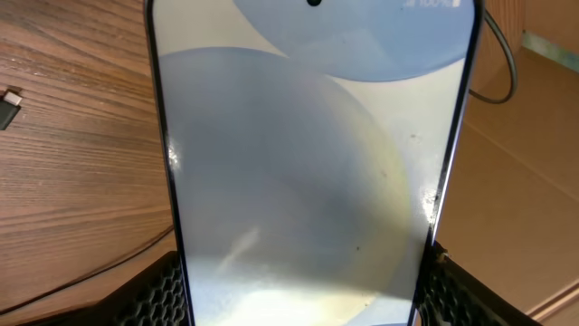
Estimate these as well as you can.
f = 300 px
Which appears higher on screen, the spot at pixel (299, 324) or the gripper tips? The gripper tips
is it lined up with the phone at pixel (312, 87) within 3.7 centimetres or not No
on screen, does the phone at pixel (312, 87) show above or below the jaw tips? Above
